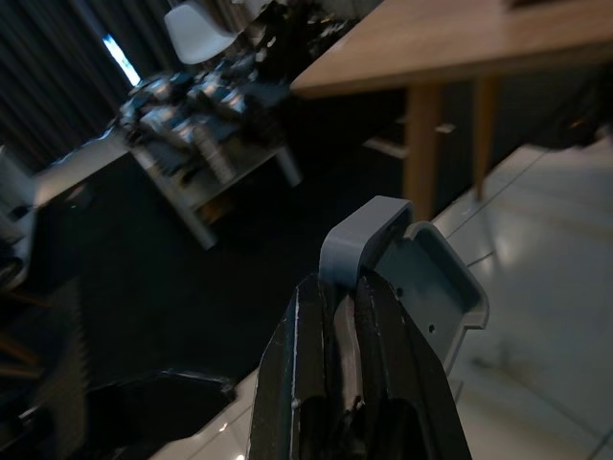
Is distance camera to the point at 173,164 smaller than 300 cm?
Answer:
Yep
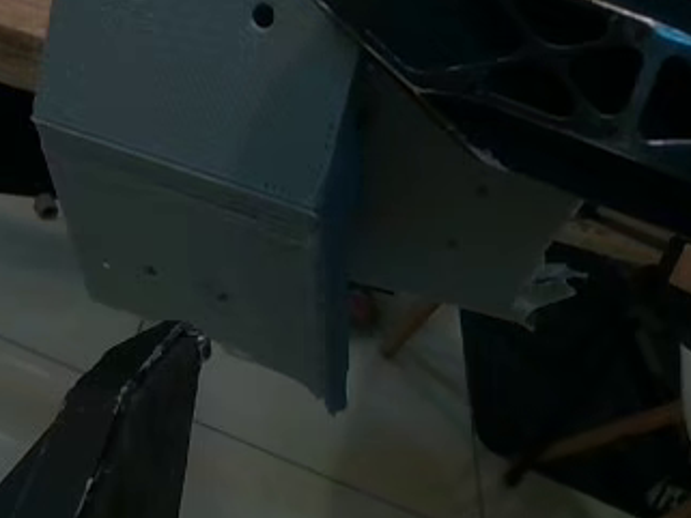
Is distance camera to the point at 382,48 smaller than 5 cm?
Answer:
Nope
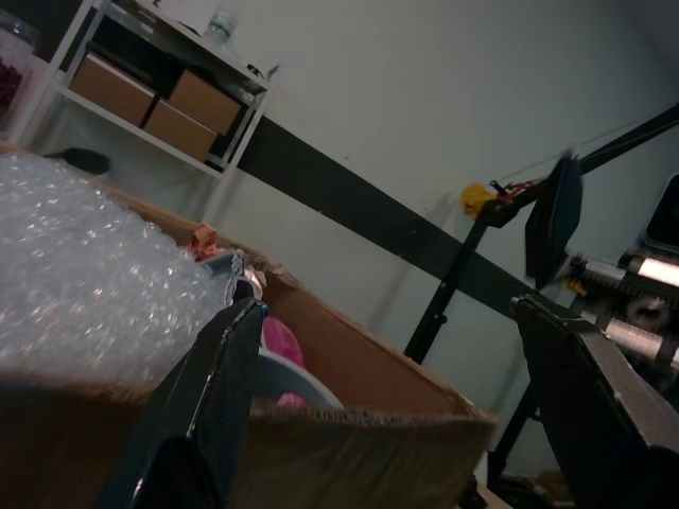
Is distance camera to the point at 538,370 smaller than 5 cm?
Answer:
Nope
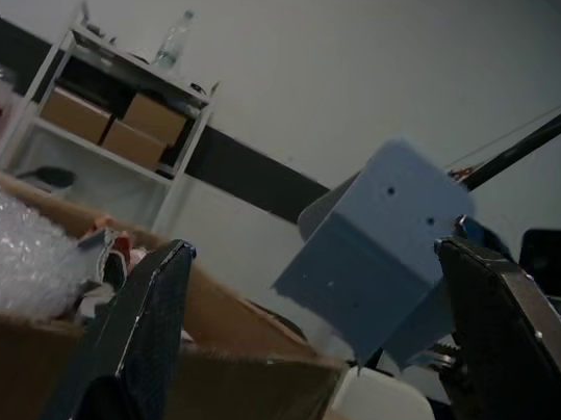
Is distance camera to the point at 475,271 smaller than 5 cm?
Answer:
Nope
